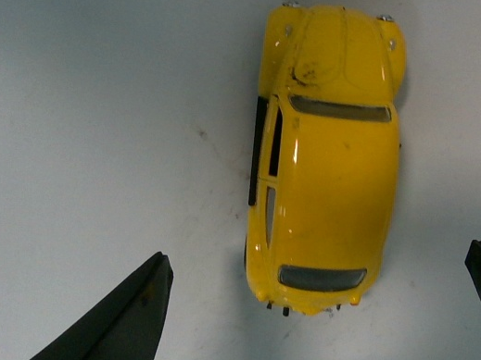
How far is the toy from where the picture was taken?
Approx. 98 mm

How far does the toy extend at its longest?
Approx. 94 mm

